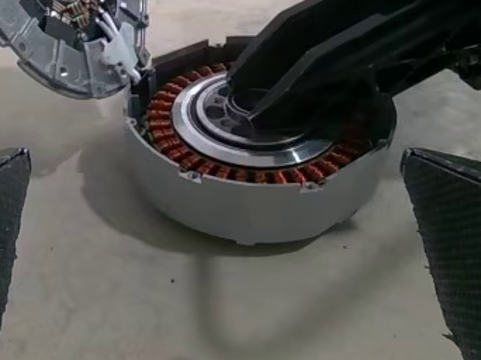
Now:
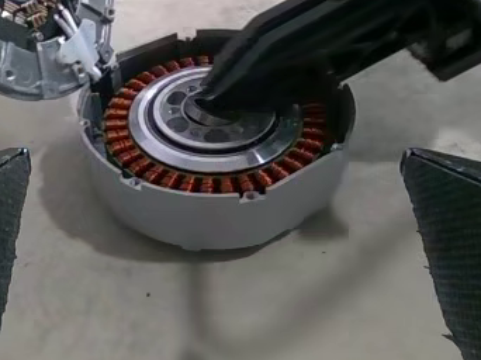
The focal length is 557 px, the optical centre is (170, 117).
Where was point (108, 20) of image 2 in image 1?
[144, 25]
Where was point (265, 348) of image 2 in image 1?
[287, 334]
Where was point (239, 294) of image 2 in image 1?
[262, 284]
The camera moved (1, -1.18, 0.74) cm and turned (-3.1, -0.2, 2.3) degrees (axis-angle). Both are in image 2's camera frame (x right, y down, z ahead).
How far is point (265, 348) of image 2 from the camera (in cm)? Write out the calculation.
Same point in image 1: (287, 334)
Lens distortion: small
Corrected for the turn = (287, 334) rotated by (3.1, 0.2, -2.3) degrees = (295, 295)
Disparity in y = 295 − 348 = -53 px
Pixels from centre = 295 − 117 = 178 px
Depth = (focal length × move down − pixels from centre × move ahead) ÷ disparity = (557 × (-1.18) − 178 × 0.74) ÷ (-53) = (-657.26 − 131.72) ÷ (-53) = -788.98 ÷ (-53) = 14.9 cm
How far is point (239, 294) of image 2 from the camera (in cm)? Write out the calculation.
Same point in image 1: (262, 284)
Lens distortion: small
Corrected for the turn = (262, 284) rotated by (3.1, 0.2, -2.3) degrees = (269, 248)
Disparity in y = 248 − 294 = -46 px
Pixels from centre = 248 − 117 = 131 px
Depth = (focal length × move down − pixels from centre × move ahead) ÷ disparity = (557 × (-1.18) − 131 × 0.74) ÷ (-46) = (-657.26 − 96.94) ÷ (-46) = -754.2 ÷ (-46) = 16.4 cm
